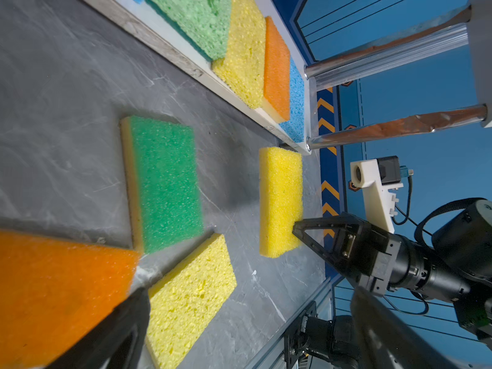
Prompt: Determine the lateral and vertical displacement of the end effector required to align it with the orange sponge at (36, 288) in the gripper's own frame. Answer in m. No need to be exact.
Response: Move 0.13 m left and 0.02 m down.

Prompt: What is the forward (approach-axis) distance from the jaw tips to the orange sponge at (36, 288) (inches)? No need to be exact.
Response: That'd be 1 in.

